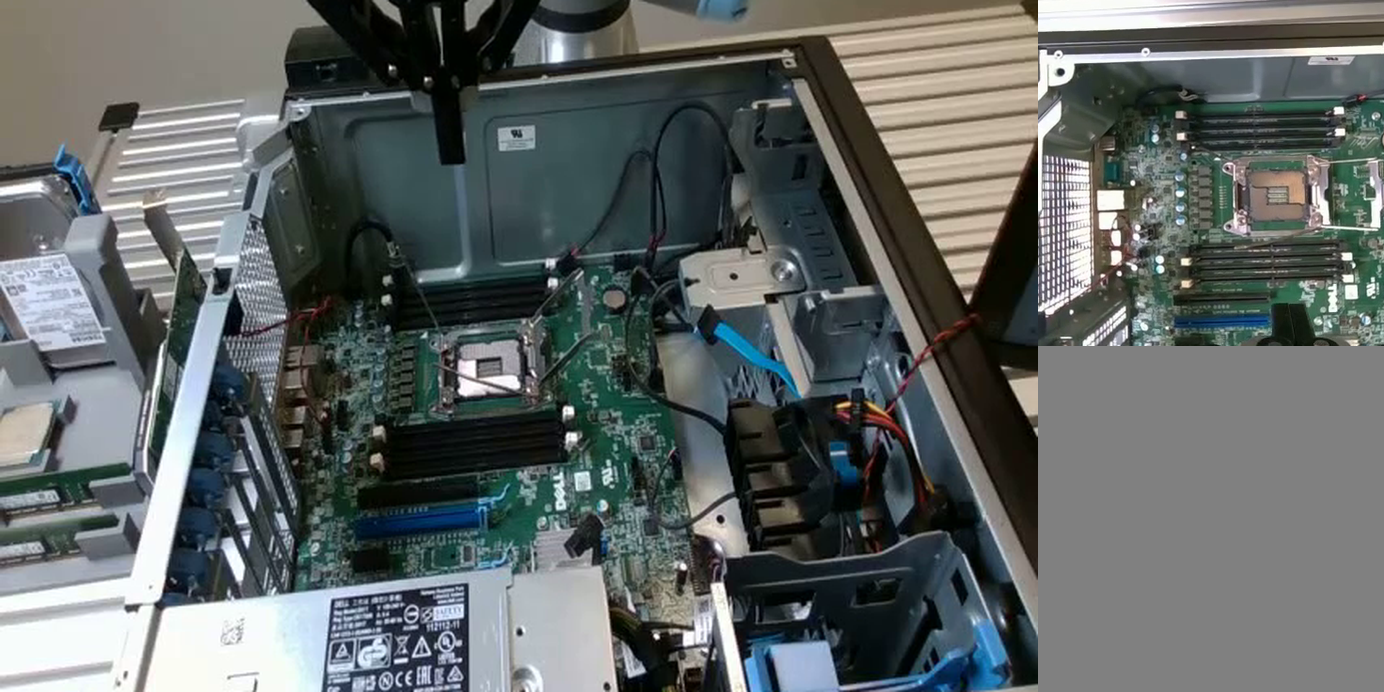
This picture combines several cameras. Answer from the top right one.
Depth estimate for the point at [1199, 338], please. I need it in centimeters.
35.3
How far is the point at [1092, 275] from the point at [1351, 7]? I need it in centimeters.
36.0
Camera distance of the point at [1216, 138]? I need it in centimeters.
36.0
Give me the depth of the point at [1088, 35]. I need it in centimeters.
22.0
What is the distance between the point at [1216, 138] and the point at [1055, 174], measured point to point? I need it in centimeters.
14.4
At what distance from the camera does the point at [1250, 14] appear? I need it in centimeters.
38.2
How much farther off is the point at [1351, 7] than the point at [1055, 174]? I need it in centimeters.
8.3
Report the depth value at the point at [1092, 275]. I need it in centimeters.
33.3
